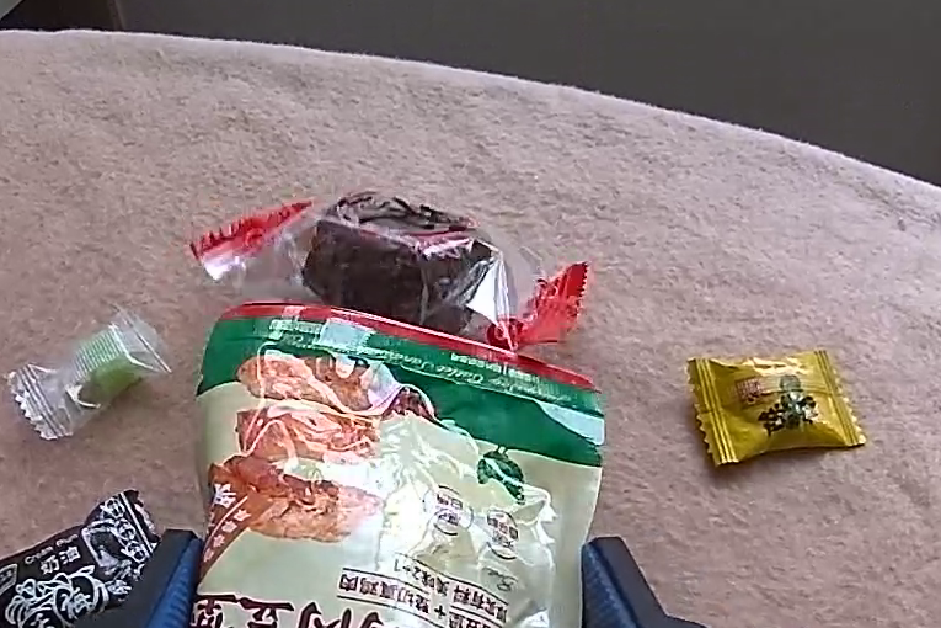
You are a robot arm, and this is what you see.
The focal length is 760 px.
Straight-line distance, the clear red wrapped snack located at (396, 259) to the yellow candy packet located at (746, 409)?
9 cm.
